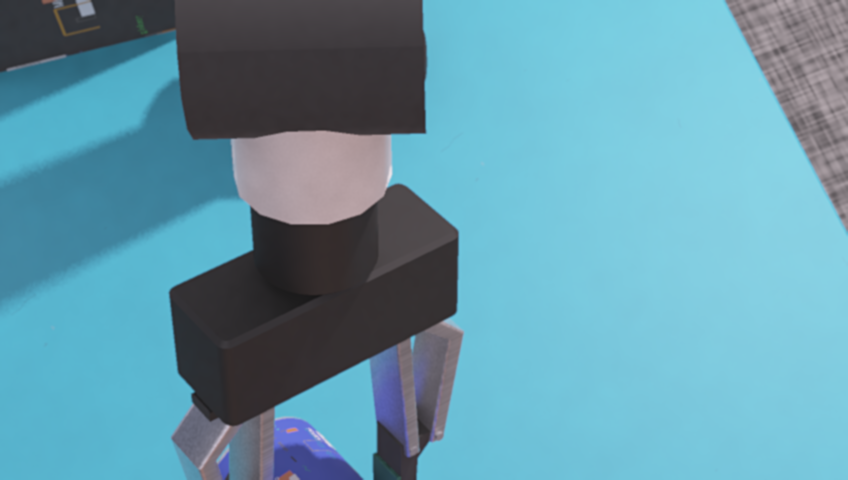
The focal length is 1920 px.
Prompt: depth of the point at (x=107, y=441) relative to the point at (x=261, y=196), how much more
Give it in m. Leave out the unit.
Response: 0.533

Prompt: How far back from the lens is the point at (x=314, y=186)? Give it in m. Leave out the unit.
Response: 0.726

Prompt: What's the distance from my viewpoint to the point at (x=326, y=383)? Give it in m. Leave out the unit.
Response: 1.281

